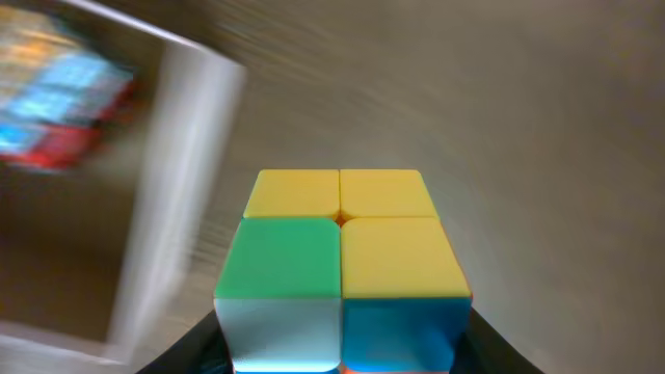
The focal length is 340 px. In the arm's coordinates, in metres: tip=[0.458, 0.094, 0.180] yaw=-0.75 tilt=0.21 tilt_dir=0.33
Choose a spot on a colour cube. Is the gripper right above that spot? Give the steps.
Colour cube: pixel (345, 297)
Where the gripper would land: (328, 309)
Gap right in the image ~ 0.001 m
Gap up in the image ~ 0.021 m
Image right, in the arm's axes = (cos(yaw), sin(yaw)) = (cos(-0.75), sin(-0.75)) = (0.732, -0.682)
Image up, in the arm's axes = (-sin(yaw), cos(yaw)) = (0.682, 0.732)
Move = gap right * image right + gap up * image up = 0.001 * (0.732, -0.682) + 0.021 * (0.682, 0.732) = (0.015, 0.015) m
Target = tip + move = (0.458, 0.094) + (0.015, 0.015) = (0.473, 0.109) m
Distance to move = sqrt(0.015**2 + 0.015**2) = 0.021 m
Lined up (within 0.02 m)? 0.021 >= 0.02, so no
